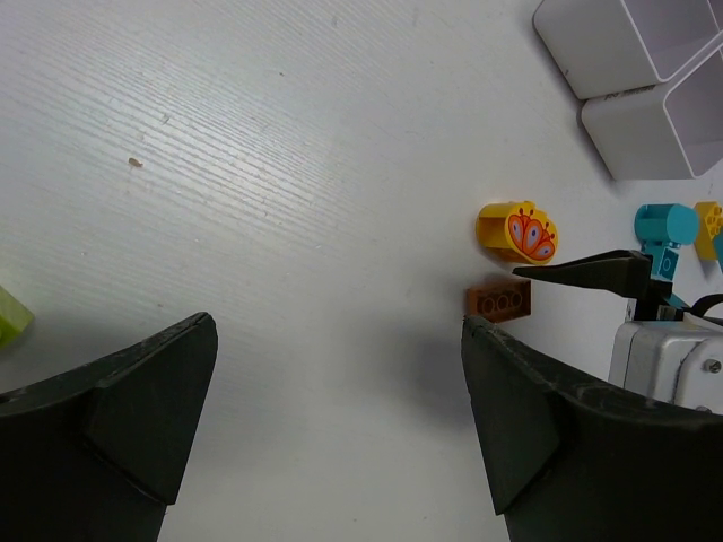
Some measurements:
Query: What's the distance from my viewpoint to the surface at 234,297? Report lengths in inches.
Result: roughly 10.6 in
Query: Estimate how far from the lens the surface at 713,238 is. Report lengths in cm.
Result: roughly 50.6 cm
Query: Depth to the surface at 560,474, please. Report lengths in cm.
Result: roughly 7.8 cm
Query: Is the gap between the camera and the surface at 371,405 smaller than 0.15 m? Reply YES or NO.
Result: NO
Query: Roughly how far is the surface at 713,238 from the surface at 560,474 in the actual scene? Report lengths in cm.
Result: roughly 57.7 cm
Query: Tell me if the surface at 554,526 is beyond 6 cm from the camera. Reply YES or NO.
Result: YES
